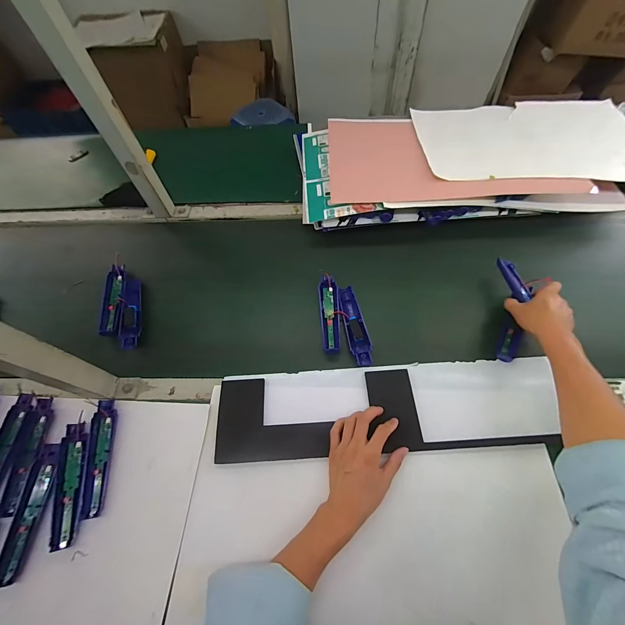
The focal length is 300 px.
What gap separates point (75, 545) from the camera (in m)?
0.42

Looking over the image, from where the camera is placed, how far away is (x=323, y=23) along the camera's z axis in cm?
156.6

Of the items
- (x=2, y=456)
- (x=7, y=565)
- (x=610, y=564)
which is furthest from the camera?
(x=2, y=456)

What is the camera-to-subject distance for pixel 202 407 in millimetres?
502

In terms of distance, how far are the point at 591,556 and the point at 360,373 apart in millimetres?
332

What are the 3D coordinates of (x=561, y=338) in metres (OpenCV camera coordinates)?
(0.361, 0.038, 0.431)

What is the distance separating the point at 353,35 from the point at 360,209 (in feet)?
5.20

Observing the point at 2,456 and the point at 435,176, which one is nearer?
the point at 2,456

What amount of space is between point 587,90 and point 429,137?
1.99m

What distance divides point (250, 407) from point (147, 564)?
0.24 meters

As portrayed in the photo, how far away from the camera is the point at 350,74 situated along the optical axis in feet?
5.71

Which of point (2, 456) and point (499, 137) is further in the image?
point (499, 137)

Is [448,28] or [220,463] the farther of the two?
[448,28]

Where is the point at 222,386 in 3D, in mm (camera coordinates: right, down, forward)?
(-158, 130, 521)

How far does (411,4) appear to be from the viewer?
4.793ft

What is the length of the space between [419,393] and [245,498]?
1.056 feet

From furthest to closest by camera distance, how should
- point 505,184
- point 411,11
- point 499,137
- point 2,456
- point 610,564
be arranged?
point 411,11
point 499,137
point 505,184
point 2,456
point 610,564

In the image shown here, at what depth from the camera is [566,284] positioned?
72.9 cm

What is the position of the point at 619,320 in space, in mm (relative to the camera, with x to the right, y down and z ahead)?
(664, 18, 643)

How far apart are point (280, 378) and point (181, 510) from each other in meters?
0.24

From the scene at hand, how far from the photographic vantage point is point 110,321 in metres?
0.60

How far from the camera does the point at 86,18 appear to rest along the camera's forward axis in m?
1.84

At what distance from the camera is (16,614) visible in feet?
1.27
